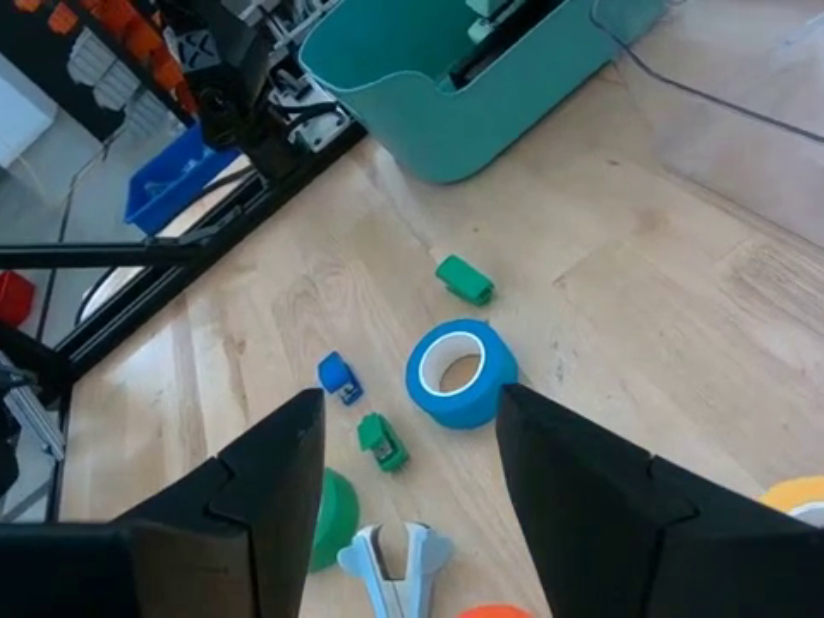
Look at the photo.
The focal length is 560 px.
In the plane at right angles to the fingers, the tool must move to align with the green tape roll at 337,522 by two centimetres to the left and seventeen centimetres down.
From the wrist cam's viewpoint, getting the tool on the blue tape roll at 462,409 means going down.
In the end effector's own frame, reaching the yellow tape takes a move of fifteen centimetres to the right, eight centimetres down and seven centimetres forward.
